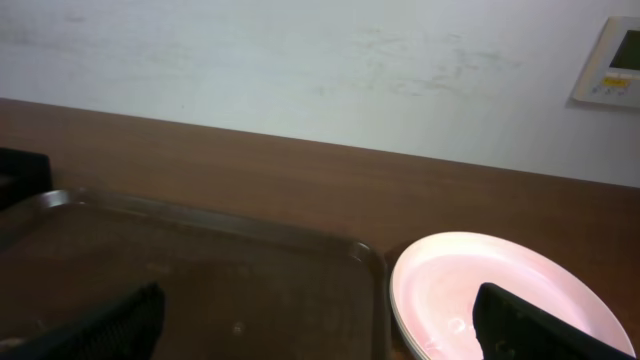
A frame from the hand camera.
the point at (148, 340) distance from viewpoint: 0.09 m
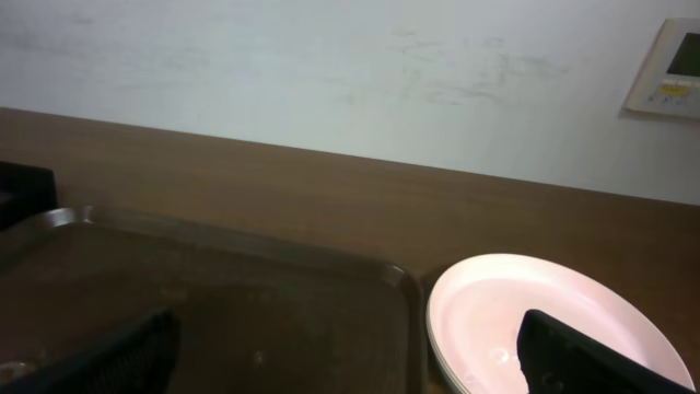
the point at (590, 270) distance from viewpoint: 0.41 m
